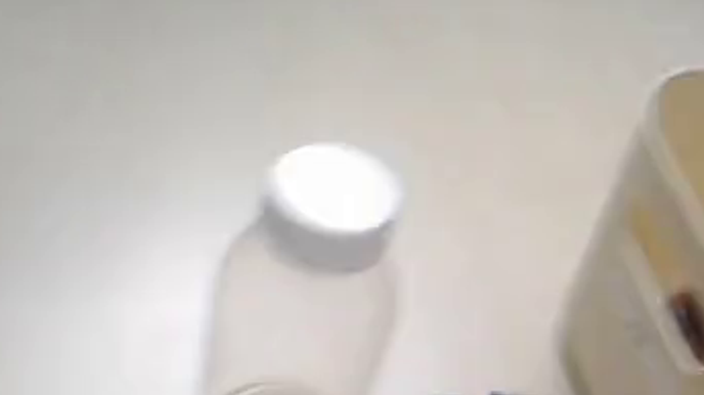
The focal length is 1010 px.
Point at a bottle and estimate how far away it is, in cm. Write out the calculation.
Location: (303, 285)
Edge pixels: (215, 298), (384, 347)
Apparent size = √((384 − 215)² + (347 − 298)²) = 176 px
Actual size ≈ 5.8 cm
Depth = focal length × actual size ÷ apparent size = 1010 × 5.8 ÷ 176 = 33.3 cm
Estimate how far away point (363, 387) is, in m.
0.361
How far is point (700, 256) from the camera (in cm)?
36.3
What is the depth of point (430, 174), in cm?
55.1
